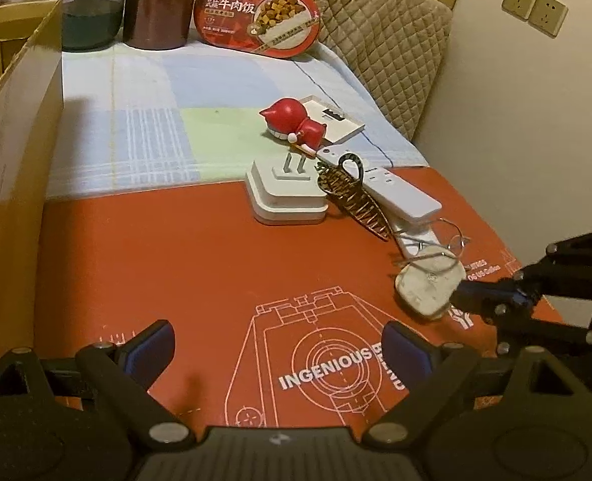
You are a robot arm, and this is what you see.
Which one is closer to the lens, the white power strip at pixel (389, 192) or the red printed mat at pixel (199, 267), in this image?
the red printed mat
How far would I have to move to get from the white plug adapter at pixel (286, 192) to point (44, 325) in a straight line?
204 millimetres
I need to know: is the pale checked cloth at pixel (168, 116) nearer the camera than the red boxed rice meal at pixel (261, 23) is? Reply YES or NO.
YES
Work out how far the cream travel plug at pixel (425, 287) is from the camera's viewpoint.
271 millimetres
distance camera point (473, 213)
408 millimetres
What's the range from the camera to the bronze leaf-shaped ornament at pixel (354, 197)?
345 millimetres
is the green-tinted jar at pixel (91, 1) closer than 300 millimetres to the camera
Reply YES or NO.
NO
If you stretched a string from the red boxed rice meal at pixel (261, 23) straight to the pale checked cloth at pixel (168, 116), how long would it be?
287 millimetres
